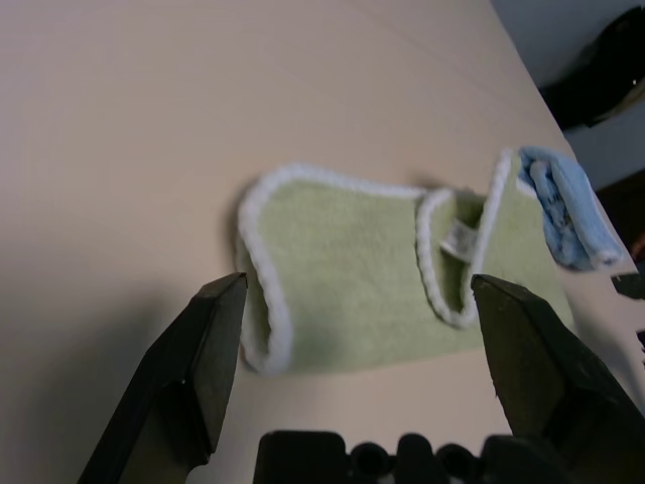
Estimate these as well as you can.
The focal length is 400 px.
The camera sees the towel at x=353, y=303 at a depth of 21.8 cm.
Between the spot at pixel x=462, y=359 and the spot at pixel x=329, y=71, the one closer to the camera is the spot at pixel x=462, y=359.
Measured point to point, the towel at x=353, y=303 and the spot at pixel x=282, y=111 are 13.5 cm apart.
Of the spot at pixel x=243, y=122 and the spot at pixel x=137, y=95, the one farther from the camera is the spot at pixel x=243, y=122.
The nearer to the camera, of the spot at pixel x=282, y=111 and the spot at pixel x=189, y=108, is the spot at pixel x=189, y=108.
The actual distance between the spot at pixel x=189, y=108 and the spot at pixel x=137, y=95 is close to 2.7 cm.
